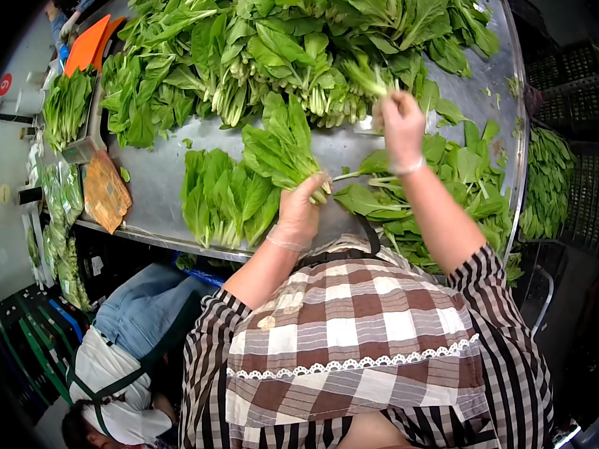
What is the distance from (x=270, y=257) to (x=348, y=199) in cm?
24.2

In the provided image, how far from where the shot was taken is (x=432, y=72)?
40.9 centimetres

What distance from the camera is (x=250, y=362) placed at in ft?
0.633

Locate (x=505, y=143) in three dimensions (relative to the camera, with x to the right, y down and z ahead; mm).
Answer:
(537, -221, 409)

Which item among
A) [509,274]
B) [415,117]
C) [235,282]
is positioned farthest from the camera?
[509,274]

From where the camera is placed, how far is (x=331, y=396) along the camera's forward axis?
0.488 ft

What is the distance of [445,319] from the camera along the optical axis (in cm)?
18.3

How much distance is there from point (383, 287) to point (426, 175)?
17.8cm

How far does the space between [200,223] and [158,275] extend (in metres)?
0.665

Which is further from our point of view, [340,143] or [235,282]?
[340,143]

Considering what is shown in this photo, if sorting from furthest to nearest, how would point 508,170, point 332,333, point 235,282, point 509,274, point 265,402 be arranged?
point 509,274, point 508,170, point 235,282, point 332,333, point 265,402

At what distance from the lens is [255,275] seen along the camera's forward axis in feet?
1.137

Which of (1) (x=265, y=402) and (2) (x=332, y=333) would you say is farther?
(2) (x=332, y=333)

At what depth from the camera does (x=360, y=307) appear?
22.7 centimetres

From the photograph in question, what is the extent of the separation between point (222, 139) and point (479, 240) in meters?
0.563

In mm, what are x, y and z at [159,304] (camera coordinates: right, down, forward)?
(-567, 313, 774)

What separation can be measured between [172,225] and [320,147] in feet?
1.448

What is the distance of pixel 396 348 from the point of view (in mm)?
180

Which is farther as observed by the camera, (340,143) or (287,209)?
(340,143)

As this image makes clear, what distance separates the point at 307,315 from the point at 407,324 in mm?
102

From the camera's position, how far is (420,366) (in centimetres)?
15.7

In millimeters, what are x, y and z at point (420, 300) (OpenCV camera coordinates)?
(122, 79, 208)

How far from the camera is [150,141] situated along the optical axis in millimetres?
521
